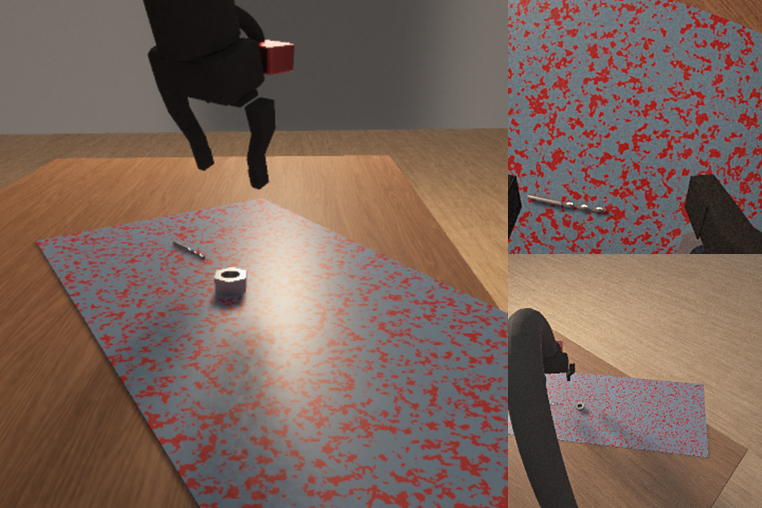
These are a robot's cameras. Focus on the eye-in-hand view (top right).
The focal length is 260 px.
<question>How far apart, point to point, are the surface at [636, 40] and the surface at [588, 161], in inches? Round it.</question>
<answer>About 3 in.</answer>
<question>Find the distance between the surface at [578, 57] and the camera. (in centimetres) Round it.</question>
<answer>Roughly 16 cm from the viewpoint.</answer>
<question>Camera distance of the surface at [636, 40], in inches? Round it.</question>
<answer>Approximately 6 in.</answer>
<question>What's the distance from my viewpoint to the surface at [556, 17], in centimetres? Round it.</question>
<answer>The depth is 16 cm.</answer>
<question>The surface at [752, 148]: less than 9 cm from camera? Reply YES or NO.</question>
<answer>NO.</answer>
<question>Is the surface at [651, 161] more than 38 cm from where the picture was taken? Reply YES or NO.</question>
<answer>NO.</answer>
